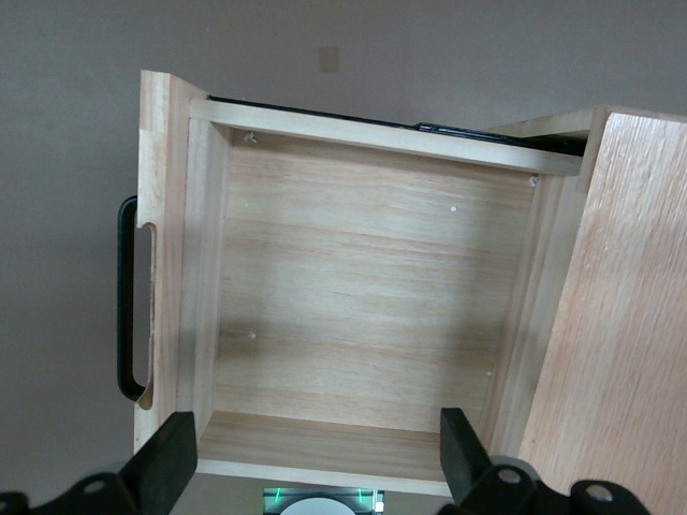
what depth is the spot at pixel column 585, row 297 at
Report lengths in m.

0.255

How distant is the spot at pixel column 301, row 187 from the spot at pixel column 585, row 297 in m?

0.224

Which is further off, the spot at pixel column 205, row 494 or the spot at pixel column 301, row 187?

spot at pixel column 205, row 494

